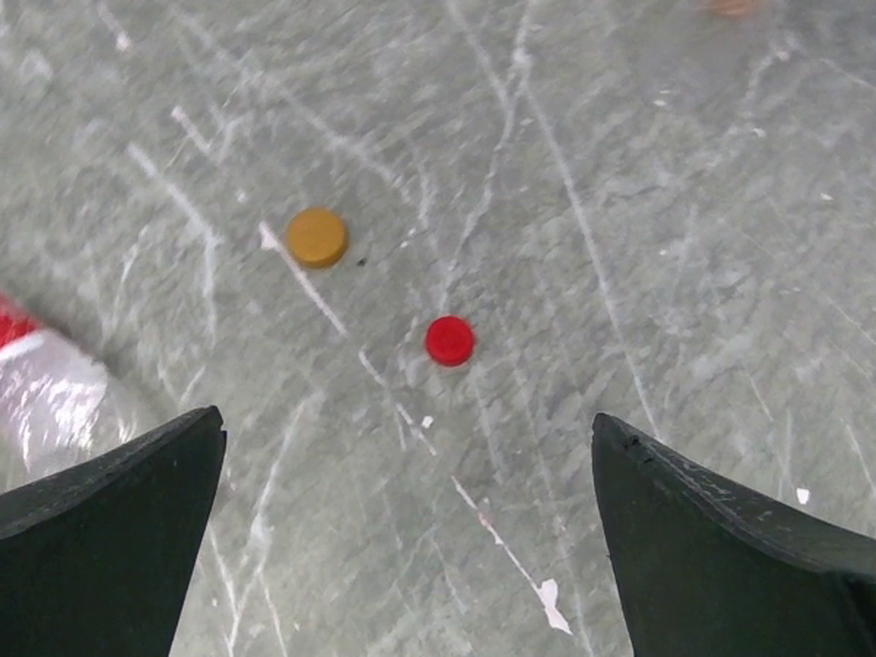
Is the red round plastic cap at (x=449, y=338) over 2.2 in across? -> no
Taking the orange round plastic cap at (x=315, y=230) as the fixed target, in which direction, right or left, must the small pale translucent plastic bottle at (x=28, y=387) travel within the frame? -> right
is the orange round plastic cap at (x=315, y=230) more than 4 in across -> no
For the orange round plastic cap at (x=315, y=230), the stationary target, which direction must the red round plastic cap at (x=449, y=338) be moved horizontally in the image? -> left
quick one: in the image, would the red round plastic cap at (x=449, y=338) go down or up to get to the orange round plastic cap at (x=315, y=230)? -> up
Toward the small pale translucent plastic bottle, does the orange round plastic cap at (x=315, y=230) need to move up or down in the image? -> down
